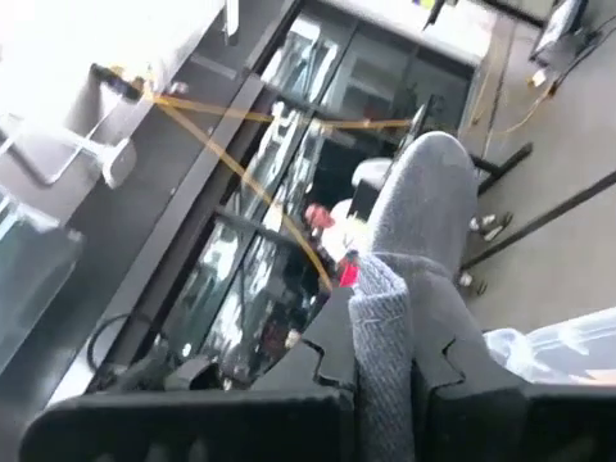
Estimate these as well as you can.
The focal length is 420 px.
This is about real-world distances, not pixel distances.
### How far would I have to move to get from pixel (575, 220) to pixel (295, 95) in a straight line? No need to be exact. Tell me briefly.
3.3 metres or so.

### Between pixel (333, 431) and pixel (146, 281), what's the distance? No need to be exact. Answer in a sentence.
They're about 3.7 metres apart.

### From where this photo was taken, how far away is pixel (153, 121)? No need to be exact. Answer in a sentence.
The camera is 3.9 metres from pixel (153, 121).

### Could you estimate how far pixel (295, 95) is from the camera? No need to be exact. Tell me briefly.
Estimated at 4.6 metres.

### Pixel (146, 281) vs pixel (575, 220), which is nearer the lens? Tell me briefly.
Looks like pixel (575, 220).

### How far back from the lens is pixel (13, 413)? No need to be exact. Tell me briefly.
3.1 metres.

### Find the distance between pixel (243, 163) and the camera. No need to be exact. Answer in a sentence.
I'd say 4.1 metres.

